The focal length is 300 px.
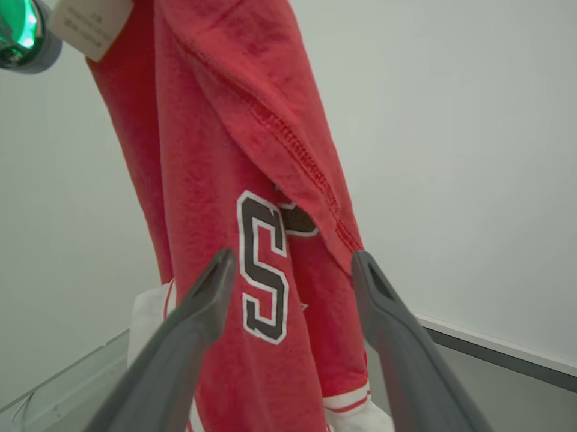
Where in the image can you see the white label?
(91, 21)

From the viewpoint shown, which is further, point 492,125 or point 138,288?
point 138,288

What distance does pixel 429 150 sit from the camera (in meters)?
0.573

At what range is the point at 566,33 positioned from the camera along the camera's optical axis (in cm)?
39.8

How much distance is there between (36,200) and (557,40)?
93.6 centimetres

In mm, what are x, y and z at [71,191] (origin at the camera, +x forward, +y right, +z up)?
(635, -467, 52)

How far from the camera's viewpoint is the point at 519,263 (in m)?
0.530

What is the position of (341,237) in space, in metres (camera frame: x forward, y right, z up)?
(0.137, 0.024, -0.010)

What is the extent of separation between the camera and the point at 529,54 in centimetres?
43.3

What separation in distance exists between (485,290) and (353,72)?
1.748 feet

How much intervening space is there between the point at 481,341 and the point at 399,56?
62.2cm

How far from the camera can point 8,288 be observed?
556mm

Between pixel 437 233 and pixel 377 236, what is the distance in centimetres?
14.1

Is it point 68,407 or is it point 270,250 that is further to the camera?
point 68,407

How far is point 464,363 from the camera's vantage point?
0.633 metres

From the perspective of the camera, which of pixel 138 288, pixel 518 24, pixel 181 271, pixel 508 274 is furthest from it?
pixel 138 288

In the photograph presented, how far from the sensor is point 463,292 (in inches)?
24.35

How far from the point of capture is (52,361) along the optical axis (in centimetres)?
61.4
